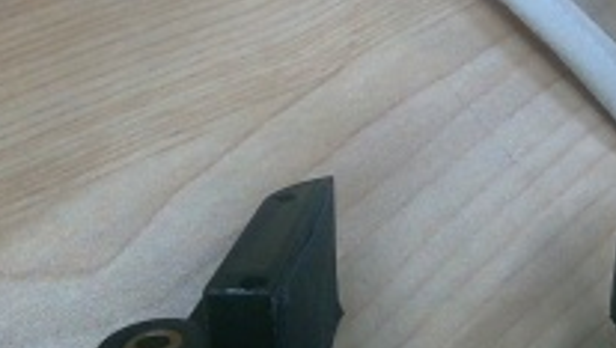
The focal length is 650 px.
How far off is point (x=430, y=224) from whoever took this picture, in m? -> approximately 0.116 m
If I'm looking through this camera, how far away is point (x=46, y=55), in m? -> approximately 0.138 m
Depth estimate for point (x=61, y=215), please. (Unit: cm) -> approximately 12.0 cm
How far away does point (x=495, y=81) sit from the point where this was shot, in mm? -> approximately 131 mm
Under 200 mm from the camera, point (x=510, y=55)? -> yes
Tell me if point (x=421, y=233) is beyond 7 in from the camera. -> no
